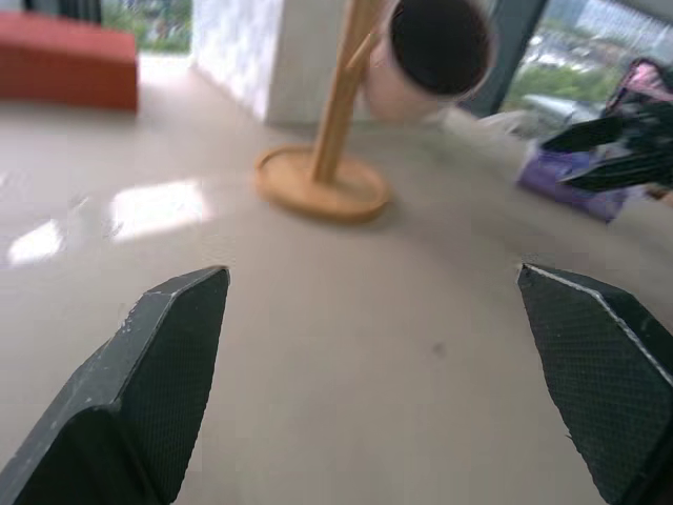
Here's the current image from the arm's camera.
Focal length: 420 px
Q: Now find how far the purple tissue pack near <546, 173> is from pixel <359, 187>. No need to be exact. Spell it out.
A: twenty-seven centimetres
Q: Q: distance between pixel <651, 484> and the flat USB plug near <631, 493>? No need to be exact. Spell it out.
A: not in the image
